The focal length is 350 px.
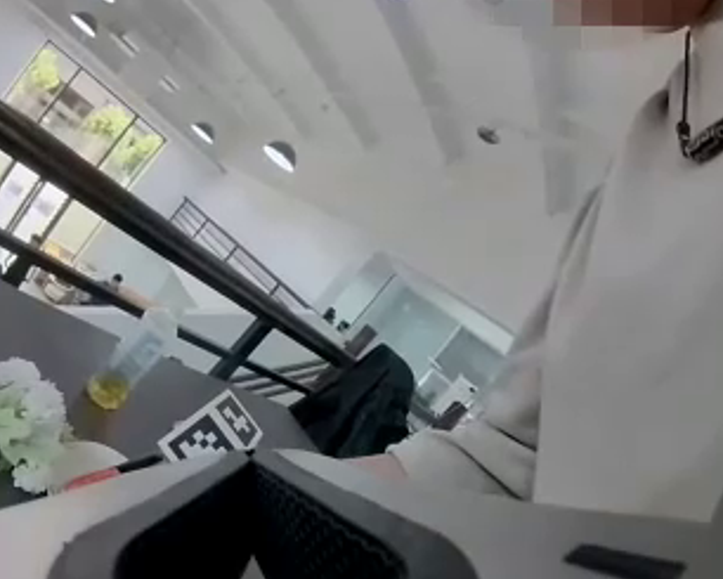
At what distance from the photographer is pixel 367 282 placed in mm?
5795

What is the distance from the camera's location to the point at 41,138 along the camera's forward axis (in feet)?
1.492

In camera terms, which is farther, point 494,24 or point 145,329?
point 494,24

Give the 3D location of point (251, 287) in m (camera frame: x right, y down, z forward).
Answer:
(-0.321, -0.006, 1.021)

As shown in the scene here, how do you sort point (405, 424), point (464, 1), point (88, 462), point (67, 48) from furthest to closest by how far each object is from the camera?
point (67, 48) > point (464, 1) > point (405, 424) > point (88, 462)

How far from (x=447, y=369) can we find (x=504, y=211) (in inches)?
95.25

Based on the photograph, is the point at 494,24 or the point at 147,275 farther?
the point at 147,275

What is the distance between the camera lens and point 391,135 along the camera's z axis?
504.7 centimetres

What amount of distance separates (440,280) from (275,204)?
3346mm

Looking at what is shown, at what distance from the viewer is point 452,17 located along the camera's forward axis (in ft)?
9.167

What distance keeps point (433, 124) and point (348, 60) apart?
1313 millimetres

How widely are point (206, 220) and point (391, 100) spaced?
14.463 ft

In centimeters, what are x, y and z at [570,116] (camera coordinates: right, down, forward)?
(188.8, -144.0, 292.1)

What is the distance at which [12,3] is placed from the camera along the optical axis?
9.937 feet

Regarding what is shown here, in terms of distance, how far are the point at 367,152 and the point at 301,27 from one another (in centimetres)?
235.2

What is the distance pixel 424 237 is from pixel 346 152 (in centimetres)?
235.6

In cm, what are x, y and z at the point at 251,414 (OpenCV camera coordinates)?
(-29.6, 36.1, 95.0)

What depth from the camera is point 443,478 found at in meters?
0.336

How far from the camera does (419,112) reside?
13.947 ft

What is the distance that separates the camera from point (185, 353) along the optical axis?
2.664 metres

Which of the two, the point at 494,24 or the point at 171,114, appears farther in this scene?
the point at 171,114

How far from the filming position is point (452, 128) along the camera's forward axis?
4165 mm

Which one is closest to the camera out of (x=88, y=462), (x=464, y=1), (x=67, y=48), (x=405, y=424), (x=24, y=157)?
(x=88, y=462)
